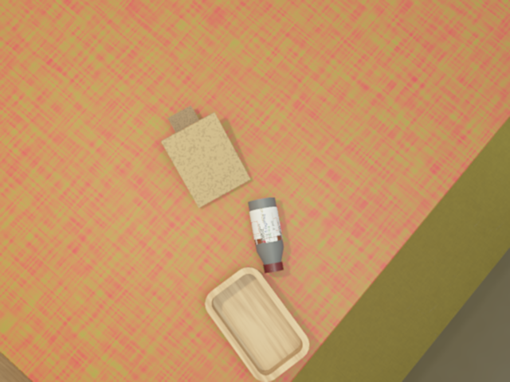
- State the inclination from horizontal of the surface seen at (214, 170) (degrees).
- Approximately 19 degrees
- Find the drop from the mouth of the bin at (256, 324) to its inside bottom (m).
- Approximately 0.037 metres
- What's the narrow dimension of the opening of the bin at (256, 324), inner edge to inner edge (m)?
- Approximately 0.078 metres
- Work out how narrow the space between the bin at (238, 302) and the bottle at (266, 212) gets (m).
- Approximately 0.005 metres
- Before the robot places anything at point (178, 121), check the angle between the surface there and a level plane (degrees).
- Approximately 0 degrees
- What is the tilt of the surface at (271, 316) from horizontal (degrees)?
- Approximately 0 degrees
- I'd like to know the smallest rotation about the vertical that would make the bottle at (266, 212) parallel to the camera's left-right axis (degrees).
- Approximately 80 degrees
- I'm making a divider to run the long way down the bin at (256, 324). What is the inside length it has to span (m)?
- Approximately 0.138 metres
